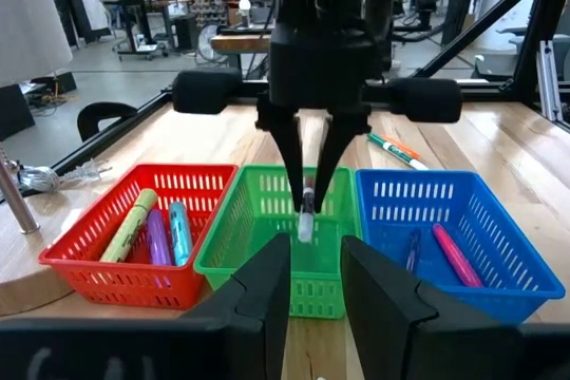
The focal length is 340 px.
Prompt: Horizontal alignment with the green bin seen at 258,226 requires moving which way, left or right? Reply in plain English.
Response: Hmm, left.

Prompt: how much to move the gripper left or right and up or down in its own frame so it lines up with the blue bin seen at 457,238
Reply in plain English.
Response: To center the blue bin seen at 457,238 on the tool axis, the gripper moves 15.1 cm to the right and 9.9 cm down.

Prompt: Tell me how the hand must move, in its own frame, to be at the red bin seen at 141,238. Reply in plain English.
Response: Measured from the fingertips in gripper coordinates, the red bin seen at 141,238 lies 15.4 cm to the left, 9.8 cm down and 19.6 cm forward.

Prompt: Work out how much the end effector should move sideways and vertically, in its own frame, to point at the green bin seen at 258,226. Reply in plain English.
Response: You'd move 4.5 cm to the left and 10.0 cm down.

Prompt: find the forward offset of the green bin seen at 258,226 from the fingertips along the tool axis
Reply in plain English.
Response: 22.7 cm forward.

